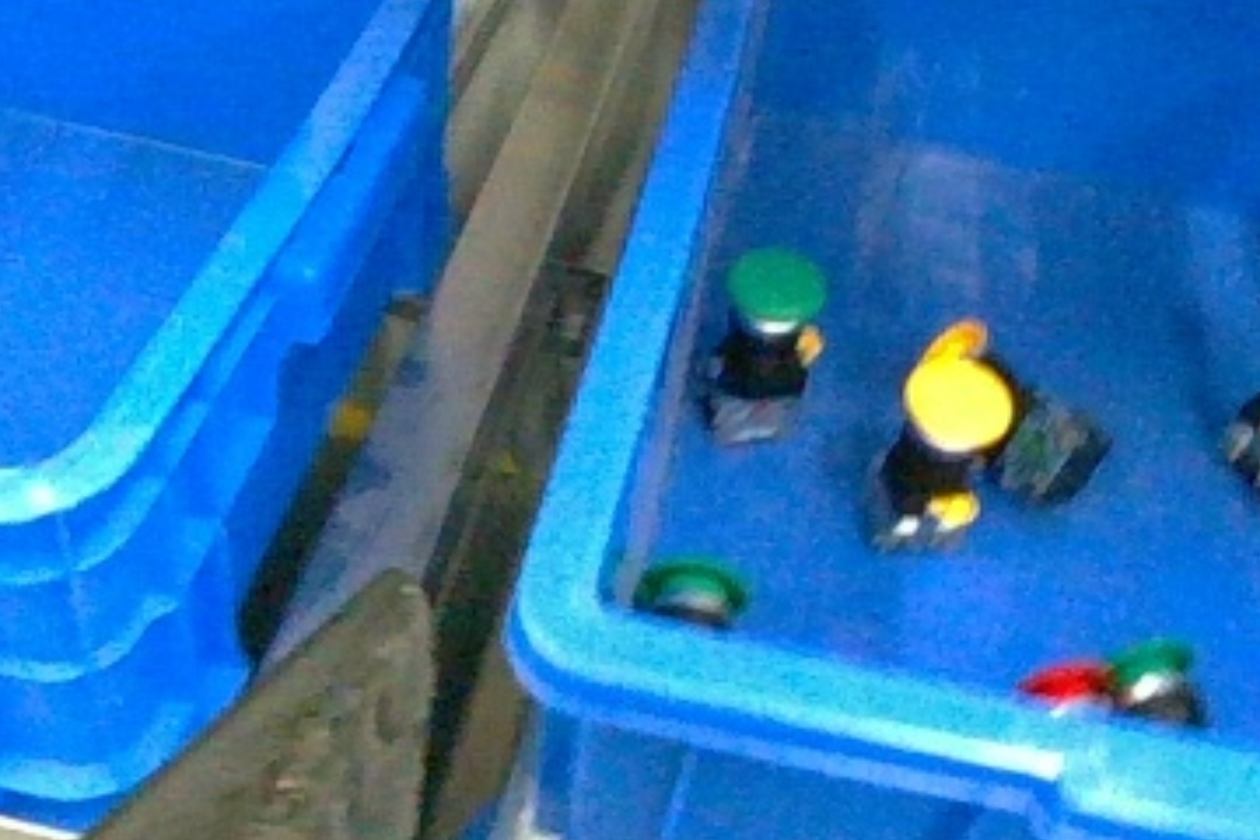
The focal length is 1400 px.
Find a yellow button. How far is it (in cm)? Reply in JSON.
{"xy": [953, 397], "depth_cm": 50.6}
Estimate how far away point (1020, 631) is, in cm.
51.7
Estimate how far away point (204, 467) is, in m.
0.374
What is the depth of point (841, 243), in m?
0.689
